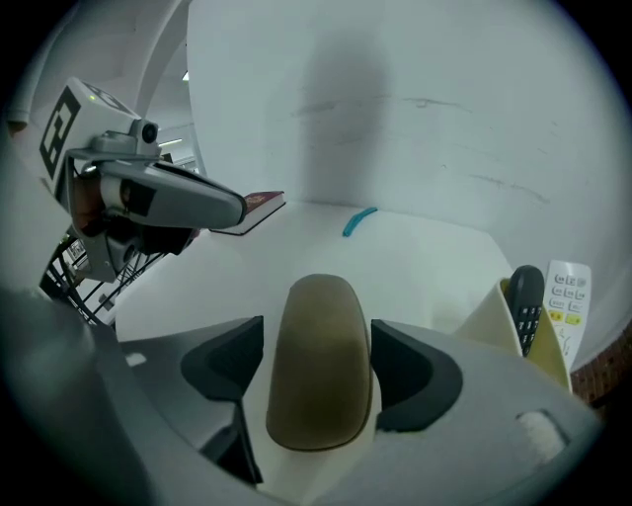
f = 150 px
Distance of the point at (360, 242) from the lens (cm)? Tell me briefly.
In camera coordinates, the point at (360, 242) has a depth of 28.4 centimetres.
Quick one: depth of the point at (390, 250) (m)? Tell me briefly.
Relative to the camera, the point at (390, 250) sits at a depth of 0.256 metres.
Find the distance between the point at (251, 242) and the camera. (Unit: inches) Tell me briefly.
The camera is separated from the point at (251, 242) by 12.8 inches.
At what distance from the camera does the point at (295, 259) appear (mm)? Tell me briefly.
The point at (295, 259) sits 265 millimetres from the camera.
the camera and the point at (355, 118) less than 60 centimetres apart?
yes
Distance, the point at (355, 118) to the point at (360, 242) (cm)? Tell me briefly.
The real-world distance between the point at (355, 118) and the point at (360, 242) is approximately 30.7 centimetres.
